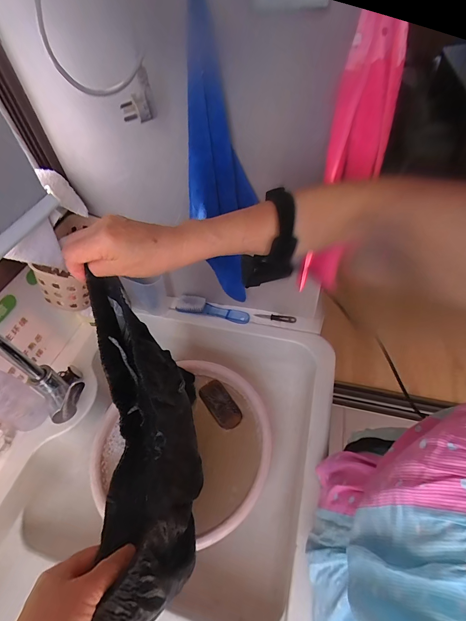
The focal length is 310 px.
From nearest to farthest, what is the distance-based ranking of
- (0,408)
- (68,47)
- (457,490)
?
1. (457,490)
2. (68,47)
3. (0,408)

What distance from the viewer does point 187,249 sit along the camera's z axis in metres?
0.31

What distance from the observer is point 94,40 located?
1.424ft

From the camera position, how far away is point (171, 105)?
0.47m

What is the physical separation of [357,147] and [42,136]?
1.803ft

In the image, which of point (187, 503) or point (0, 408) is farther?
point (0, 408)

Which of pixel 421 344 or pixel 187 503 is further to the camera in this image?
pixel 421 344

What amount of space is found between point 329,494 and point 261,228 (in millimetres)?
362

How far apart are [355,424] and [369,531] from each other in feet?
3.89

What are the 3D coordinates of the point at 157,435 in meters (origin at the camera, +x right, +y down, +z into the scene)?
(-0.077, 0.128, 0.318)

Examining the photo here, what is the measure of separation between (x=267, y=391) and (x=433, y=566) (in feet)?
2.03

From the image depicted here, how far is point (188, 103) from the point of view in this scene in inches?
17.40

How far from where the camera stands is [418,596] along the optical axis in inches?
8.35

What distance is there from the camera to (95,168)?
24.05 inches

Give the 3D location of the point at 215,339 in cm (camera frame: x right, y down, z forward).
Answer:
(-4.5, 7.7, 80.2)

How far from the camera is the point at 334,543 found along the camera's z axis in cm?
36.7

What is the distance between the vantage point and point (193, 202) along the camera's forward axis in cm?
53.0

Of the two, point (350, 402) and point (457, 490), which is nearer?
point (457, 490)

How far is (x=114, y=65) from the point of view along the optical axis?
1.477 ft

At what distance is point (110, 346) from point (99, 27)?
0.43 m

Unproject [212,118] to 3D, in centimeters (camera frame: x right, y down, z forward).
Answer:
(-3.0, -27.5, 44.5)

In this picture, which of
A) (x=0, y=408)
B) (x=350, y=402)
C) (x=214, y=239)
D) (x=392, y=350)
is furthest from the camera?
(x=392, y=350)

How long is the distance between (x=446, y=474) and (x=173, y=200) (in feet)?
1.93
